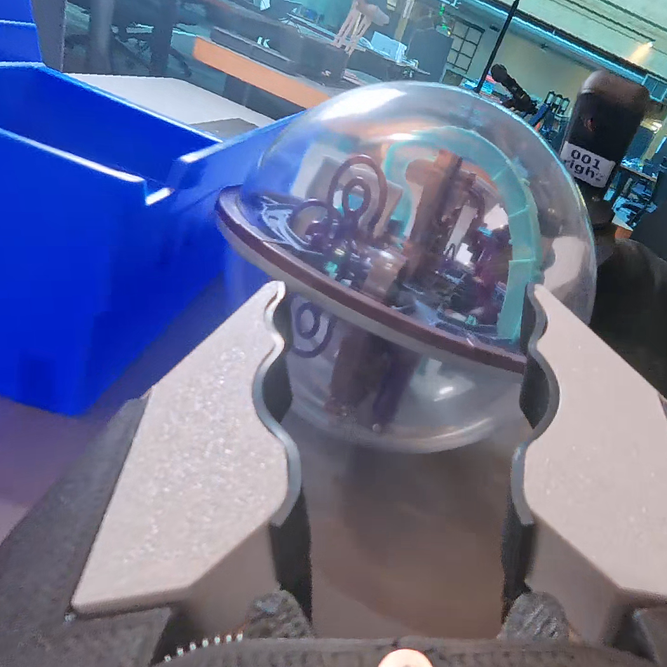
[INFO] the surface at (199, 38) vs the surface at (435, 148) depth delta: 66.5 cm
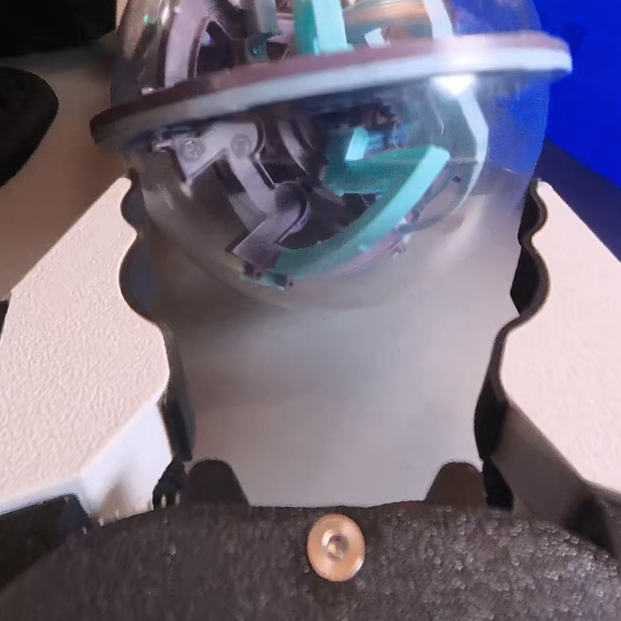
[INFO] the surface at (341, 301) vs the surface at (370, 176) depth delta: 2.8 cm
